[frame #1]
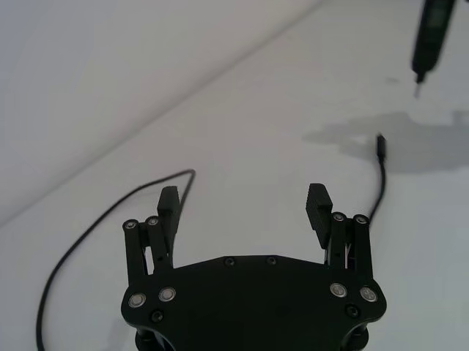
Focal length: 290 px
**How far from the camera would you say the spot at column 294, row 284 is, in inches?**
Roughly 4.4 inches.

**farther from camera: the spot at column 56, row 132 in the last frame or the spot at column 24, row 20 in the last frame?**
The spot at column 56, row 132 in the last frame lies farther out.

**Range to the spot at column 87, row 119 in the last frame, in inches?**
17.4 inches from the camera.

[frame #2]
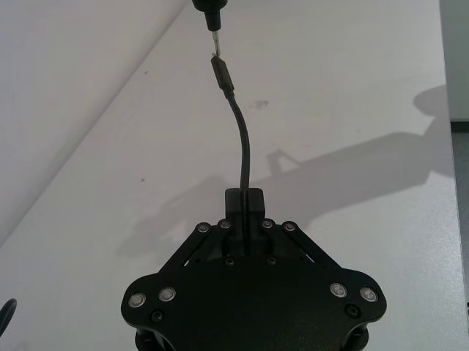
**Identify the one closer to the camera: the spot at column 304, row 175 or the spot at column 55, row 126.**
The nearer one is the spot at column 304, row 175.

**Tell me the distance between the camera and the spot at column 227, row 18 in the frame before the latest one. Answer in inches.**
The depth is 22.6 inches.

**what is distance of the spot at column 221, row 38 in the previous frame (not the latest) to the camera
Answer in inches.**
22.8 inches from the camera.

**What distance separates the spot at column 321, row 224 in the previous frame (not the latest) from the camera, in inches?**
It's about 6.2 inches away.

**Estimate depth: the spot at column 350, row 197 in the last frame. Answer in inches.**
The spot at column 350, row 197 in the last frame sits about 11.0 inches away.

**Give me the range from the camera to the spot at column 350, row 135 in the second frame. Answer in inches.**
Its depth is about 12.7 inches.

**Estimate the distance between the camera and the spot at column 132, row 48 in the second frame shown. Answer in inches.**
22.6 inches, roughly.

